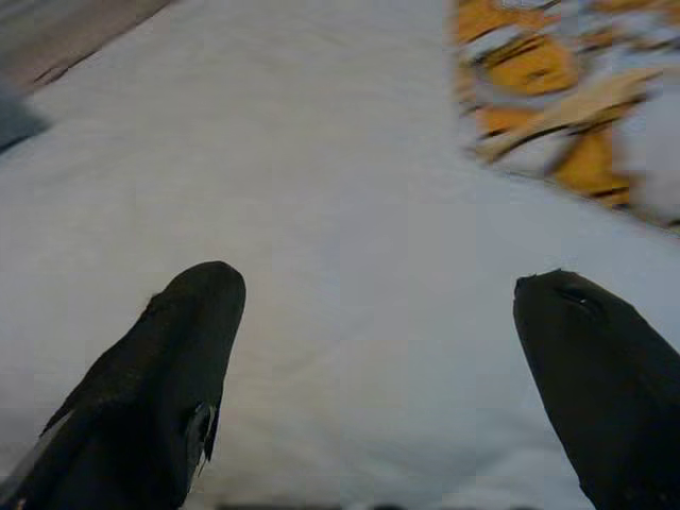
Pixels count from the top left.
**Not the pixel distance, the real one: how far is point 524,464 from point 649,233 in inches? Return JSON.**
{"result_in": 8}

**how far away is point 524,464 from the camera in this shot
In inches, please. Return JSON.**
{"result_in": 11}

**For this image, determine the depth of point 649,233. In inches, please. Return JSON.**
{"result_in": 13}

